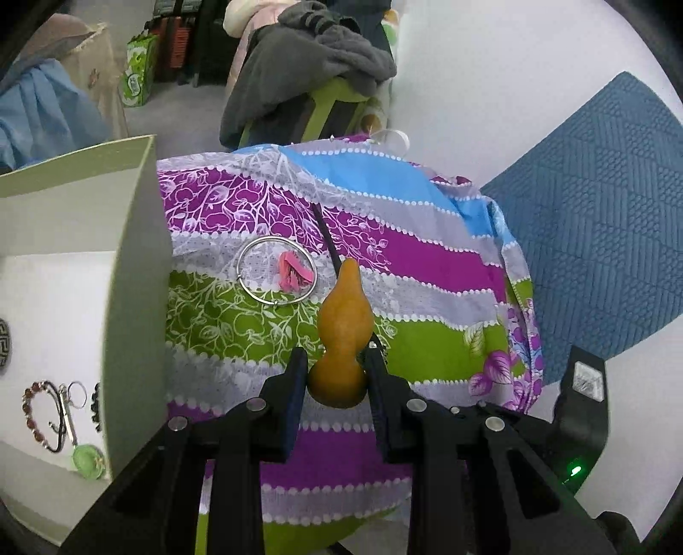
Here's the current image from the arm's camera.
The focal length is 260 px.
Operator: From the camera, how far is the pink clip seen at [294, 271]? Reply in plain English.
Robot: Looks like 20.5 cm.
Operator: Distance of the gourd seen at [341, 337] from the lens? Reply in plain English.
Robot: I'd say 12.0 cm.
Operator: Depth of the cloth seen at [427, 256] minus depth of the box seen at [136, 256]? Reply in plain English.
Robot: 21.8 cm behind.
